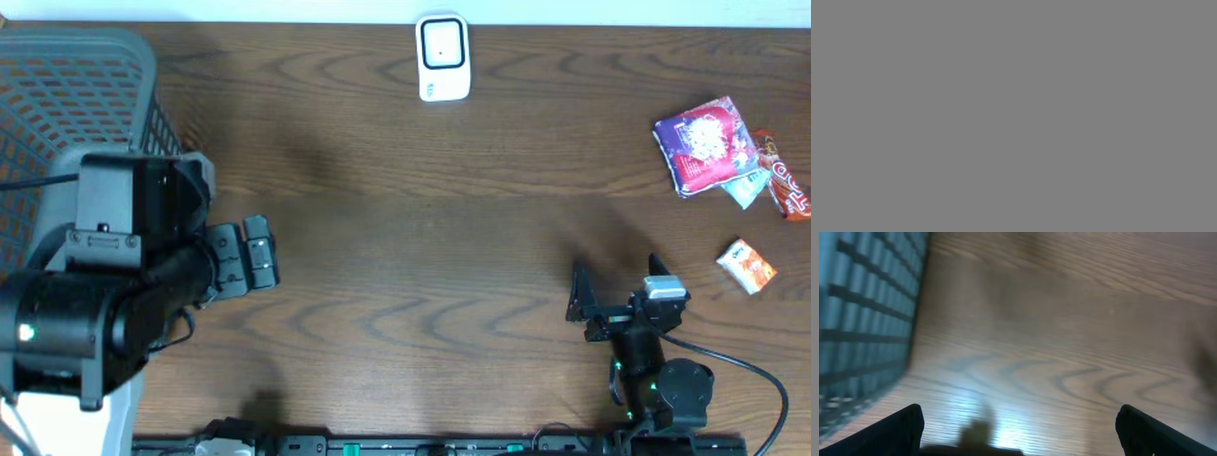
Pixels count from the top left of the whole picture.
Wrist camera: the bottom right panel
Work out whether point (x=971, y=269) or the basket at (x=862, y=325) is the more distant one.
point (x=971, y=269)
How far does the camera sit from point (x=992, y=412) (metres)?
0.410 m
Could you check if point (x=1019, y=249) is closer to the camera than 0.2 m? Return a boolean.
false
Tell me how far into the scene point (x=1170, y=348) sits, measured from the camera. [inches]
18.0 in
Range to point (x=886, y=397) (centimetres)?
38.8 cm
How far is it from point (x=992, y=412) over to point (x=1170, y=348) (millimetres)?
424 mm
